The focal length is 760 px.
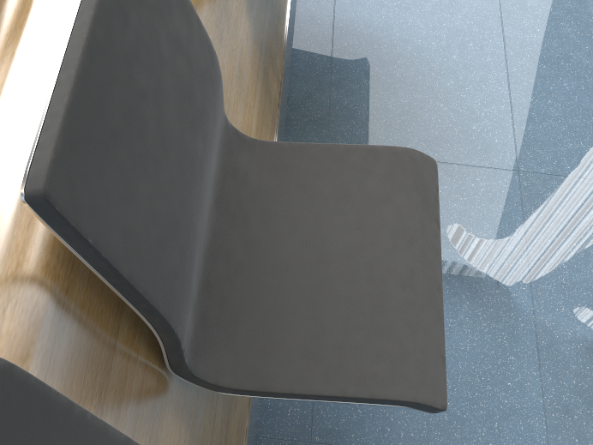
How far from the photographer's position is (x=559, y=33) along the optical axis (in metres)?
2.23

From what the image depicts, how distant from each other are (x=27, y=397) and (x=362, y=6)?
1765 millimetres

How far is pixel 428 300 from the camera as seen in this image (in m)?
1.28

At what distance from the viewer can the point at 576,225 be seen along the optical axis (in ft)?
4.95

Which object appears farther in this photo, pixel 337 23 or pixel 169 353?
pixel 337 23

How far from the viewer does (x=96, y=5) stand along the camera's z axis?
879 mm

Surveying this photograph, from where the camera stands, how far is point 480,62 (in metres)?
2.14

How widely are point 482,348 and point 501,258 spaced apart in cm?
20

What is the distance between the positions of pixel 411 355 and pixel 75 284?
22.2 inches

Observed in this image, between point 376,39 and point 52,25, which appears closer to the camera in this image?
point 52,25

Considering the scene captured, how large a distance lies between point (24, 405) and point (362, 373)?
629 millimetres

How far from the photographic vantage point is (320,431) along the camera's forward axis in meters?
1.56

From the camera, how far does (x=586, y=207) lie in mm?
1458

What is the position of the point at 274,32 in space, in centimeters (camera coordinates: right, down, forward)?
(-6, -48, 193)

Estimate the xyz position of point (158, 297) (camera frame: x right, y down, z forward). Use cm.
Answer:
(-18, 10, 96)

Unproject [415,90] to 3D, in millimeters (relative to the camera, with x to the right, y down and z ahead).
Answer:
(320, -357, 2060)

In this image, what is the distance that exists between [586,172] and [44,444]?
1.07m

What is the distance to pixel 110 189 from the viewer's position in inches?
34.1

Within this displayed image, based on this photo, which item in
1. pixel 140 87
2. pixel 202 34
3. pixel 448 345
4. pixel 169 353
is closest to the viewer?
pixel 140 87

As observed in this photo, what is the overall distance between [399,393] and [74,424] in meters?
0.58

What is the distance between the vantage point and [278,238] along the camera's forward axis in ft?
4.37

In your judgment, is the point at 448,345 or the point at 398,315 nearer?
the point at 398,315

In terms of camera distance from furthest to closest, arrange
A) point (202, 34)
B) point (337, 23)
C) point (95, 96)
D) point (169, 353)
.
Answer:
point (337, 23) > point (202, 34) > point (169, 353) > point (95, 96)
